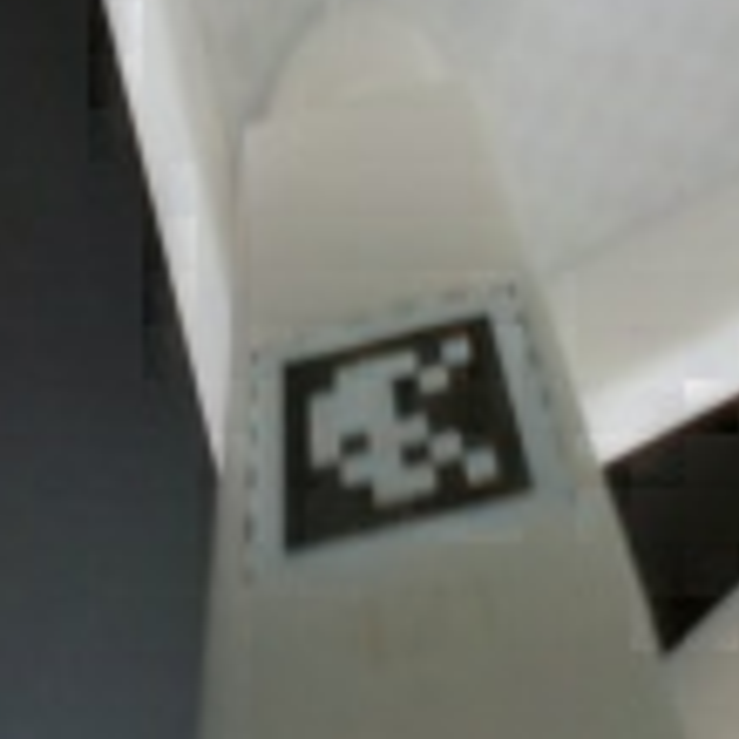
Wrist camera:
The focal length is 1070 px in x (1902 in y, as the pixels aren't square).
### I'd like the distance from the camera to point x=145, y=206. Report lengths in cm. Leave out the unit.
17.1

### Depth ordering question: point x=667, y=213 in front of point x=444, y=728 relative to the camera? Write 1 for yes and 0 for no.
0

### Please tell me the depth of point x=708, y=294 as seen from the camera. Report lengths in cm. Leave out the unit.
15.6

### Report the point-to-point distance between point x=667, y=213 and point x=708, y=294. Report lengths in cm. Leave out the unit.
1.9

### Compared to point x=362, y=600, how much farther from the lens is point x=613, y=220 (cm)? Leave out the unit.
9.3

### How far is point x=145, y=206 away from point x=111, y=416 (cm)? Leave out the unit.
2.2

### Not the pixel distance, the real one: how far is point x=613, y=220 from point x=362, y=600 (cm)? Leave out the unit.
10.4

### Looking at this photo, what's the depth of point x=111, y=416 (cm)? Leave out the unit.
18.0

